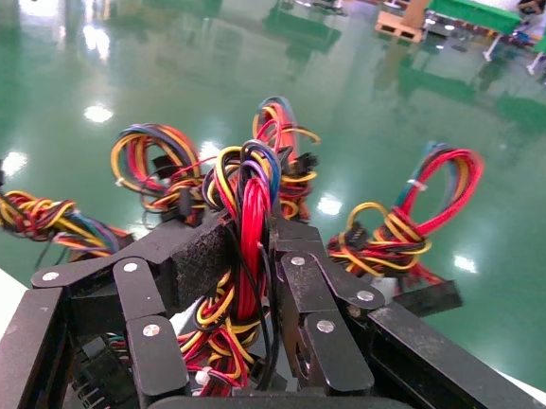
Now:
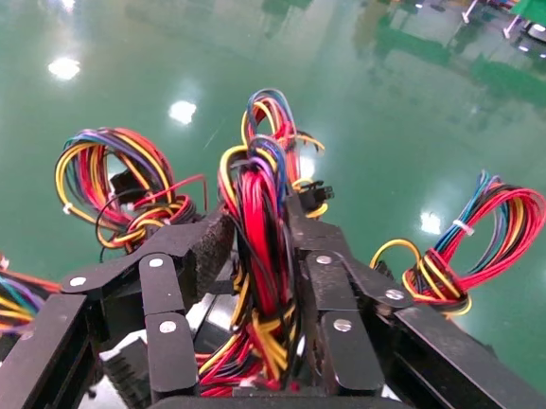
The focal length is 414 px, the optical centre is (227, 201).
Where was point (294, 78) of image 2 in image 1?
[317, 116]
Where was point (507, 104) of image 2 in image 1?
[535, 138]
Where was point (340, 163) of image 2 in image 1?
[363, 195]
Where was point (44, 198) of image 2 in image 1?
hidden
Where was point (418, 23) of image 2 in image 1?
[440, 63]
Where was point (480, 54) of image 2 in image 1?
[505, 91]
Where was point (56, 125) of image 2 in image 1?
[93, 161]
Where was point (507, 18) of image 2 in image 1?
[531, 56]
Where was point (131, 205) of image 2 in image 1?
[167, 180]
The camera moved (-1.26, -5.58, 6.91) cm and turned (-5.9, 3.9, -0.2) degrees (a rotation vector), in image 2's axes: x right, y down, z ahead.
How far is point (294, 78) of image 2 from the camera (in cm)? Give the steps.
Same point in image 1: (317, 116)
Lens distortion: small
With the camera's turn undone = (317, 116) rotated by (5.9, -3.9, 0.2) degrees = (290, 72)
Shift in y = 72 − 78 = -6 px, too small to triangulate
Estimated depth ≈ 255.2 cm
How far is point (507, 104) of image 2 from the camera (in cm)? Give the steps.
Same point in image 1: (535, 138)
Lens distortion: small
With the camera's turn undone = (535, 138) rotated by (5.9, -3.9, 0.2) degrees = (499, 99)
Shift in x = 499 − 507 = -8 px, too small to triangulate
Estimated depth ≈ 307.0 cm
